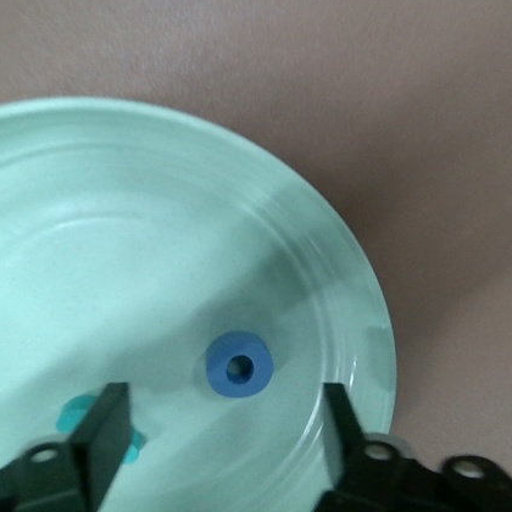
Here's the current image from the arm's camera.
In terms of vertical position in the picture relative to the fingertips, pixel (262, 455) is further down.
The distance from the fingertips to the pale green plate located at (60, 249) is 3 inches.
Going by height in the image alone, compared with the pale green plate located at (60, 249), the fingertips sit lower.
